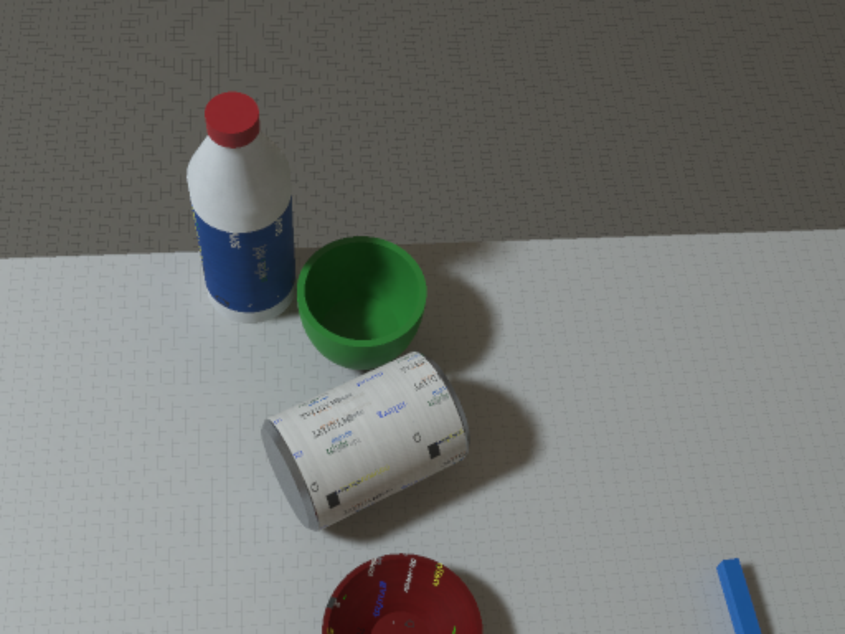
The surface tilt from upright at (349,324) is 90 deg.
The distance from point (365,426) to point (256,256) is 131 mm.
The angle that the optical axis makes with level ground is 60 deg.
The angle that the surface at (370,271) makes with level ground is 77 deg.
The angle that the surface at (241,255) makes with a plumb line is 0 deg.
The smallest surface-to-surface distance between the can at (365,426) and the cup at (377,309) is 7 mm.
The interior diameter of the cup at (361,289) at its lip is 73 mm.
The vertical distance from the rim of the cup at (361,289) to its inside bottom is 51 mm.
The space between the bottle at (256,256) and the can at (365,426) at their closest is 86 mm.
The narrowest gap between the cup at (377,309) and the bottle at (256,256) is 13 mm.
